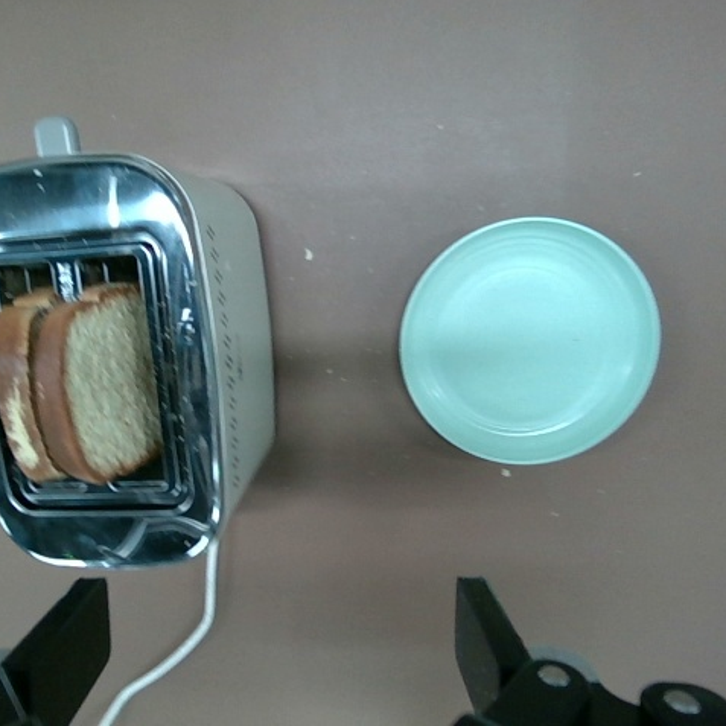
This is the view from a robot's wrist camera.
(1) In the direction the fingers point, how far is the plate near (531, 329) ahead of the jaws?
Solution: 32.2 centimetres
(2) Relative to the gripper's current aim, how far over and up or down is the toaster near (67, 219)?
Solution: Left: 12.9 centimetres; up: 12.9 centimetres
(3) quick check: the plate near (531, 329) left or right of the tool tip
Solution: Right
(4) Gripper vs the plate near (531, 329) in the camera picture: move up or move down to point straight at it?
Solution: Up
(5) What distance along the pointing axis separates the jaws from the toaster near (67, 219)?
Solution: 16.8 centimetres
